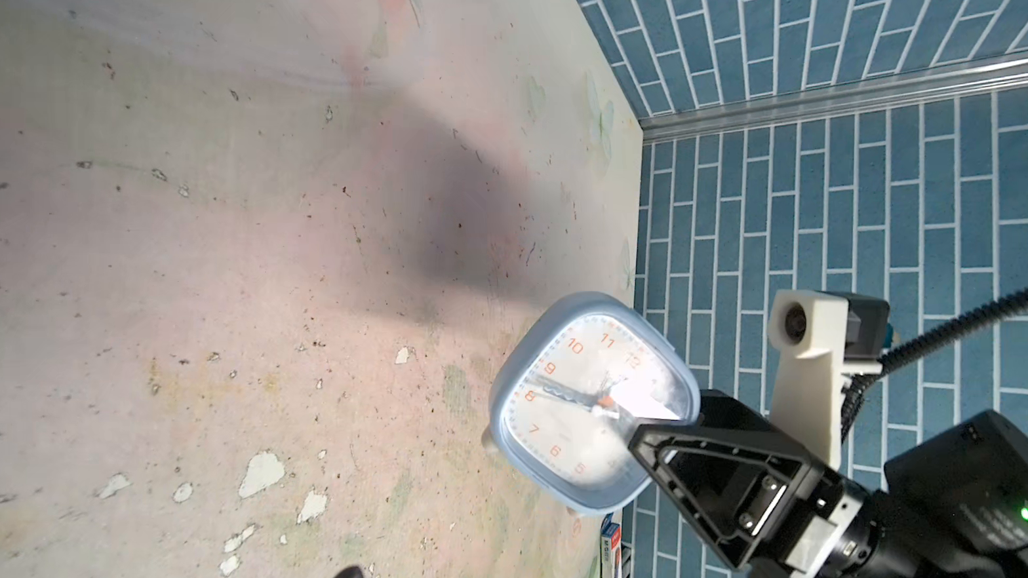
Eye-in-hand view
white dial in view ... YES.
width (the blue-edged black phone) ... No blue-edged black phone visible.
